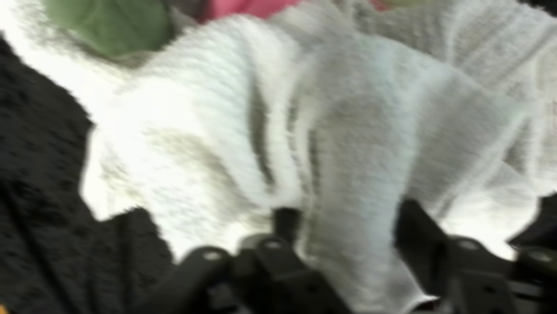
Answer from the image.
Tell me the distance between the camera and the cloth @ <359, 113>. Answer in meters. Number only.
0.13
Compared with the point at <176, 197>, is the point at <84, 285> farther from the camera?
yes
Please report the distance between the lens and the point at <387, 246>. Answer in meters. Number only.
0.14
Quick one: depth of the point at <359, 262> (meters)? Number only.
0.13
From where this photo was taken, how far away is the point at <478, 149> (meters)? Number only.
0.15
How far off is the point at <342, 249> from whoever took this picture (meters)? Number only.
0.13
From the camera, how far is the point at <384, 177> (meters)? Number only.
0.13
